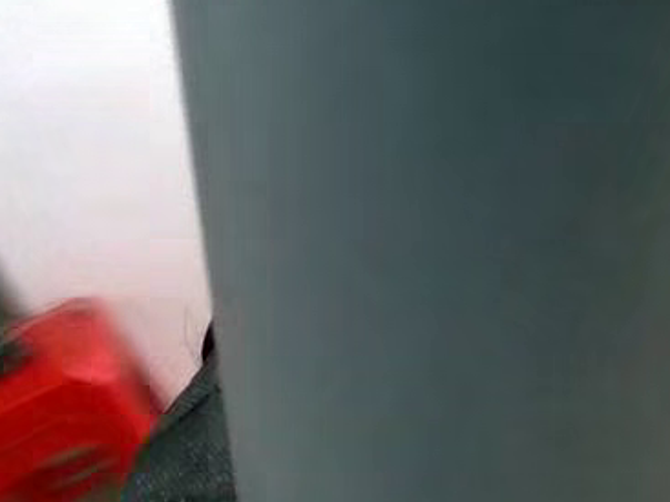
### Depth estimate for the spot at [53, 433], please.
931mm

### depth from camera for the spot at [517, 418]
48mm

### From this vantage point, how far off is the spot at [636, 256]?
42mm

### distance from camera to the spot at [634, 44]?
37mm

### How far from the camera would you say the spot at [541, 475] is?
50mm

